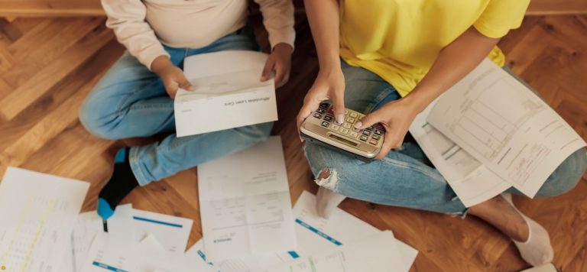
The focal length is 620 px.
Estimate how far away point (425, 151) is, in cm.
122.7
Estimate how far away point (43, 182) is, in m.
1.355
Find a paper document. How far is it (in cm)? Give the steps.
Location: (247, 203)
Edges: (236, 257), (256, 145)
Size in the image = √((256 - 236)² + (257 - 145)²) = 114 px
Physical size ≈ 24.1 cm
Depth = focal length × physical size / size in the image = 620 × 24.1 / 114 = 131.1 cm
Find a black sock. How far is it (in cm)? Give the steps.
Location: (117, 185)
Edges: (103, 218), (129, 148)
Size in the image = √((129 - 103)² + (218 - 148)²) = 75 px
Physical size ≈ 15.8 cm
Depth = focal length × physical size / size in the image = 620 × 15.8 / 75 = 130.6 cm
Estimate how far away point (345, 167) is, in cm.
114.6
